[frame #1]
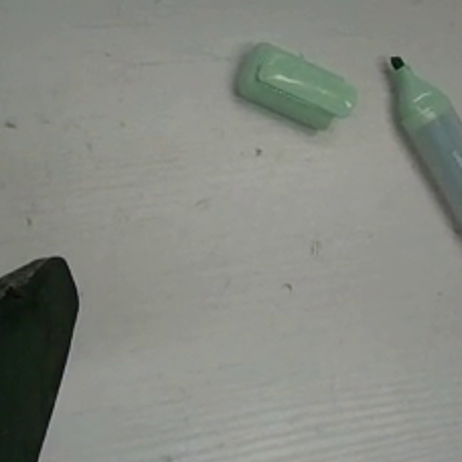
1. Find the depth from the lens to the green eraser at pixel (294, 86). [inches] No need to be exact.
12 in.
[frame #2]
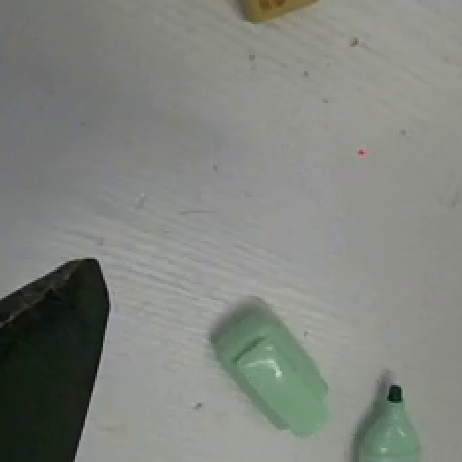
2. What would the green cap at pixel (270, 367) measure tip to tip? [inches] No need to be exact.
2 in.
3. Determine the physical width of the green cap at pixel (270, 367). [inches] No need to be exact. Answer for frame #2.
1 in.
